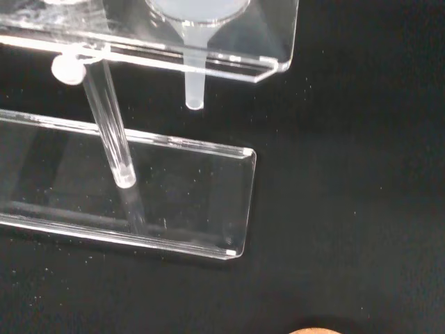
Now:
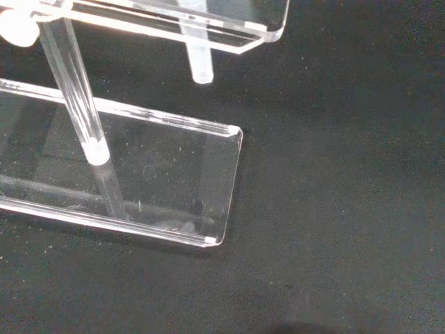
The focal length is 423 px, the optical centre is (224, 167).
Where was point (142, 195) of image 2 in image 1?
[167, 215]
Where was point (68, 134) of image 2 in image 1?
[97, 162]
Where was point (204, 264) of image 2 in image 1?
[226, 275]
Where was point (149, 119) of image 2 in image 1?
[169, 145]
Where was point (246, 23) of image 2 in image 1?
[260, 57]
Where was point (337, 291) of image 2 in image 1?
[352, 296]
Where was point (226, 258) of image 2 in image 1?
[247, 269]
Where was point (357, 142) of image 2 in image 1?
[362, 157]
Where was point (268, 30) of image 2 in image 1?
[279, 62]
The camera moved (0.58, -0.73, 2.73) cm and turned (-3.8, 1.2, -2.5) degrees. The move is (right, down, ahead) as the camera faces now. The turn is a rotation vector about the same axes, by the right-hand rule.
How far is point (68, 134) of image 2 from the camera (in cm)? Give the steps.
Same point in image 1: (97, 162)
Lens distortion: small
With the camera's turn undone = (97, 162) rotated by (3.8, -1.2, 2.5) degrees = (88, 128)
Parallax in x = 88 − 68 = 20 px
Pixels from centre = 88 − 224 = -136 px
Depth = (focal length × move right − pixels from centre × move ahead) / parallax = (423 × 0.58 − (-136) × 2.73) / 20 = (245.34 − (-371.28)) / 20 = 616.62 / 20 = 30.8 cm
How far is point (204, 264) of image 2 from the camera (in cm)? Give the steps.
Same point in image 1: (226, 275)
Lens distortion: small
With the camera's turn undone = (226, 275) rotated by (3.8, -1.2, 2.5) degrees = (213, 245)
Parallax in y = 245 − 264 = -19 px
Pixels from centre = 245 − 167 = 78 px
Depth = (focal length × move down − pixels from centre × move ahead) / parallax = (423 × (-0.73) − 78 × 2.73) / (-19) = (-308.79 − 212.94) / (-19) = -521.73 / (-19) = 27.5 cm
